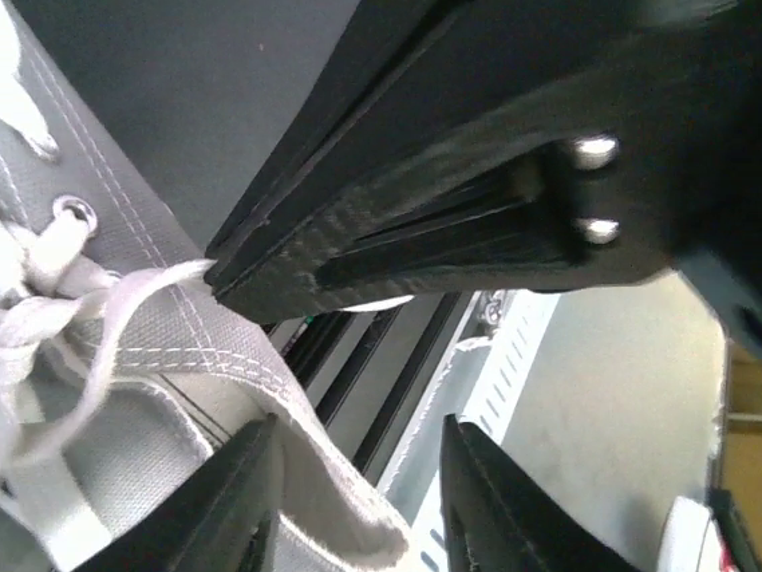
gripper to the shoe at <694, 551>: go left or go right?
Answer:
Right.
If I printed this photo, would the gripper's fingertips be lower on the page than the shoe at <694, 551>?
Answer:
No.
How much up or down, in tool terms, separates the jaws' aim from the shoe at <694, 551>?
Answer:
292 mm down.
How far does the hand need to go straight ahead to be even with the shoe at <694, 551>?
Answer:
Roughly 193 mm.
